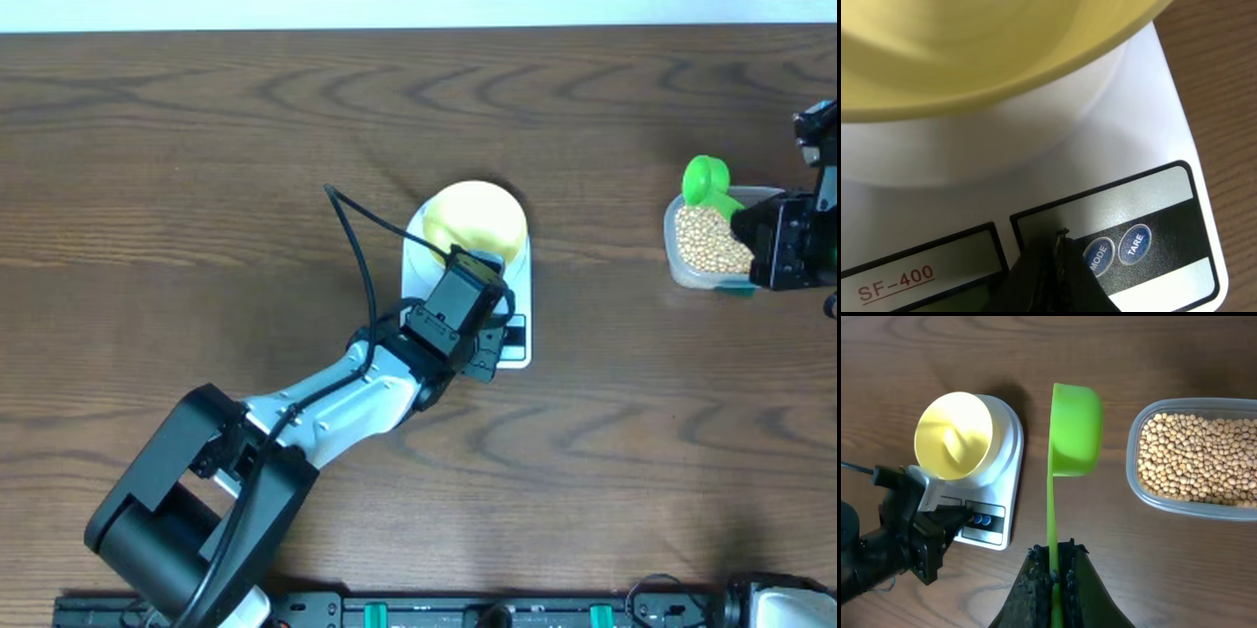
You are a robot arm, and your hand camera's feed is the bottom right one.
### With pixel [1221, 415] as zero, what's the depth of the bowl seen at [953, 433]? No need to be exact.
roughly 11 cm

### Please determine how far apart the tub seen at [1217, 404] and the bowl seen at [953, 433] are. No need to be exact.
roughly 34 cm

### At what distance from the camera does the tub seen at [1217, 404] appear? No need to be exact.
roughly 29 cm

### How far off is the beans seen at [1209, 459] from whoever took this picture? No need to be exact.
roughly 30 cm

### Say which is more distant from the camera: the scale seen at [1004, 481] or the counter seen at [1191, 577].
the scale

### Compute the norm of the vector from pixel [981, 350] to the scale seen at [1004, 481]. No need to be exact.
roughly 24 cm

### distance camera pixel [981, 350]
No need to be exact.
roughly 48 cm

